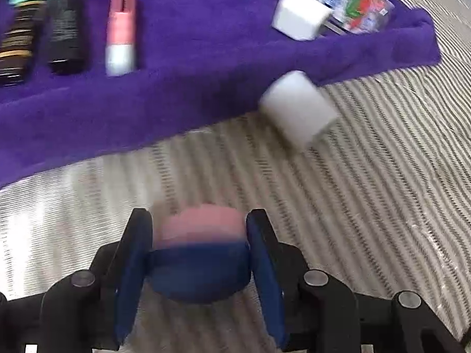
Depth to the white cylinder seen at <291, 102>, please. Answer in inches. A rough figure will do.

6

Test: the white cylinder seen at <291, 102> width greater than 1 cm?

yes

